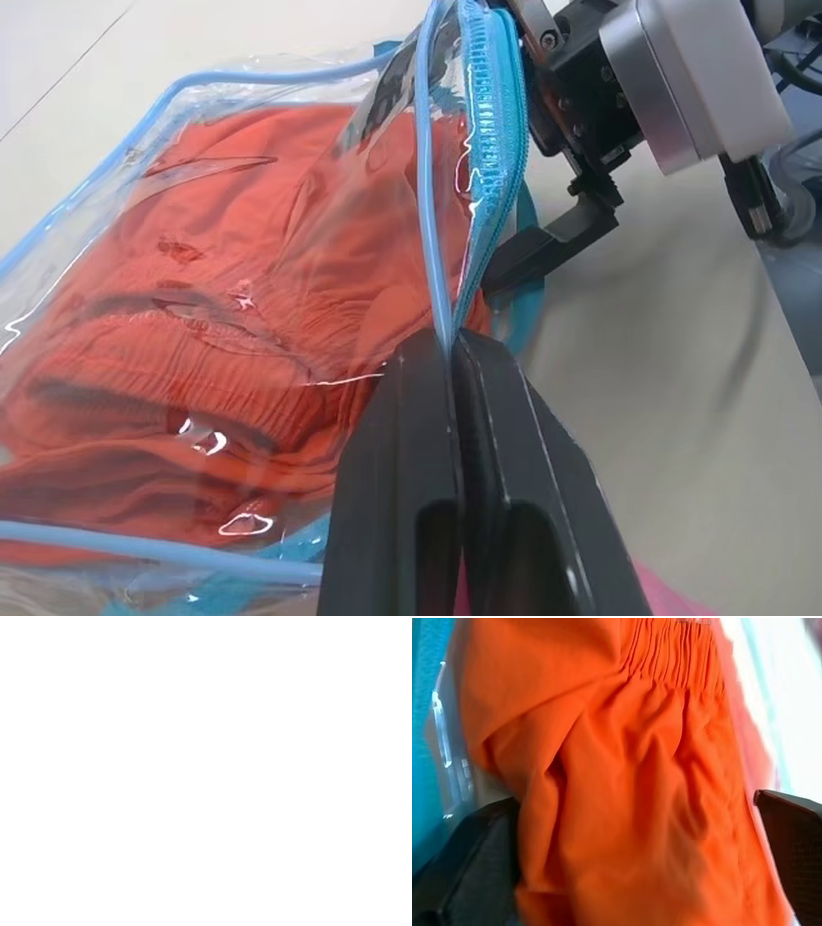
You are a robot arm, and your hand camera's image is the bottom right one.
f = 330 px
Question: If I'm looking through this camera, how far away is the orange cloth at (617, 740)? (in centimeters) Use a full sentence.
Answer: The depth of the orange cloth at (617, 740) is 10cm.

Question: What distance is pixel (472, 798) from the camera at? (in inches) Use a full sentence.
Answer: From the viewpoint of this photo, pixel (472, 798) is 4in away.

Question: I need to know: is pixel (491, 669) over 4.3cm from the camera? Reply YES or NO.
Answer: YES

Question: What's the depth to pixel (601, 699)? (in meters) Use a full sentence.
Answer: In this image, the depth of pixel (601, 699) is roughly 0.10m.

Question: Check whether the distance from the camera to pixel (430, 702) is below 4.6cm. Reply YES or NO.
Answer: NO

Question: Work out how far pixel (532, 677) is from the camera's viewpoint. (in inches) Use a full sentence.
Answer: From the viewpoint of this photo, pixel (532, 677) is 3in away.

